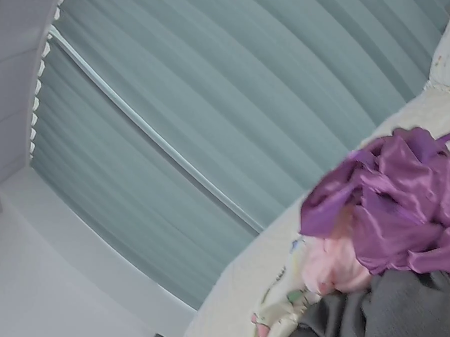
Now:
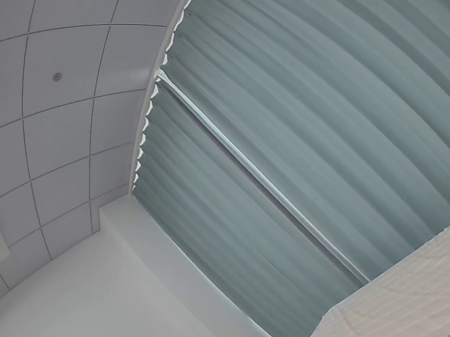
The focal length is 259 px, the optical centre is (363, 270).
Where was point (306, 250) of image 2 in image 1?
[202, 205]
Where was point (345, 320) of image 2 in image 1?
[232, 275]
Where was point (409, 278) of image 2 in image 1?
[287, 223]
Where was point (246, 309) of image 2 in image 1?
[155, 276]
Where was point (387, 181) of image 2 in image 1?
[277, 122]
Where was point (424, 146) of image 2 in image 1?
[315, 82]
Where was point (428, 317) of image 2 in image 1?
[282, 262]
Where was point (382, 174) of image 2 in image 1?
[272, 115]
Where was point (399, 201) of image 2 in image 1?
[291, 144]
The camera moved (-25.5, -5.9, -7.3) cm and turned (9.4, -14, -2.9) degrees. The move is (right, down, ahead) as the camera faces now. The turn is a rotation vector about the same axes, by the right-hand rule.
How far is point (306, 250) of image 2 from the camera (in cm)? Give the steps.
Same point in image 1: (202, 205)
Lens distortion: too large to triangulate
Depth by eye ≈ 206.1 cm
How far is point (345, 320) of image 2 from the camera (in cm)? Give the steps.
Same point in image 1: (232, 275)
Lens distortion: too large to triangulate
Depth by eye ≈ 141.6 cm
